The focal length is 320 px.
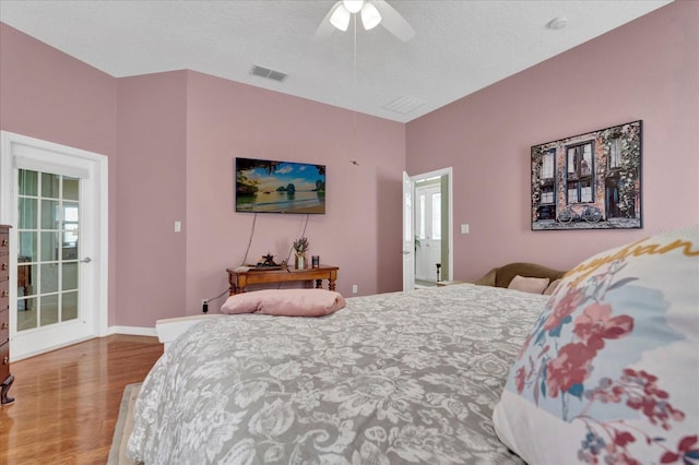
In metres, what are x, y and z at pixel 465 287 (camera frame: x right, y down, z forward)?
(0.81, 0.38, 2.25)

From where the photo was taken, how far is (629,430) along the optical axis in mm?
395

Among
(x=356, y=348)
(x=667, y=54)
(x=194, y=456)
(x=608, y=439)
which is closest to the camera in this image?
(x=608, y=439)

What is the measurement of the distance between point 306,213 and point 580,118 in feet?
9.77

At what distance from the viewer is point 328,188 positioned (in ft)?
14.2

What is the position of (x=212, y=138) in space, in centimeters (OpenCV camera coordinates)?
(-153, -106, 361)

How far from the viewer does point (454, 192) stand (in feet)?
13.5

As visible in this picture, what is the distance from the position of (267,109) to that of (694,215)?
13.3 ft

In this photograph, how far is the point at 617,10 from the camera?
2.49m

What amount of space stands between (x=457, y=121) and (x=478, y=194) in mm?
1023

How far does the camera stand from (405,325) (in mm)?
1310

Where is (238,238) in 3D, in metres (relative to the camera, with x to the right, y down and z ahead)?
(-1.28, 0.07, 3.75)

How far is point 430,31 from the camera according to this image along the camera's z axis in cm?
275

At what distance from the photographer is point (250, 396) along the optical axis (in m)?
0.71

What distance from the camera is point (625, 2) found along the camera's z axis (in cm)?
240

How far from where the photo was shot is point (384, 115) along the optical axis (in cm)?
470

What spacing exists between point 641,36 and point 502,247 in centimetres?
208

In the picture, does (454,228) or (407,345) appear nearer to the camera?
(407,345)

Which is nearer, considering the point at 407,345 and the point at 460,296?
the point at 407,345

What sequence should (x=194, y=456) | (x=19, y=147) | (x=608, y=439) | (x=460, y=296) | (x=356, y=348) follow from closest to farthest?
(x=608, y=439) < (x=194, y=456) < (x=356, y=348) < (x=460, y=296) < (x=19, y=147)

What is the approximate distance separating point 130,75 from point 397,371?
4300mm

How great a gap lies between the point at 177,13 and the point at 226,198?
1.75 meters
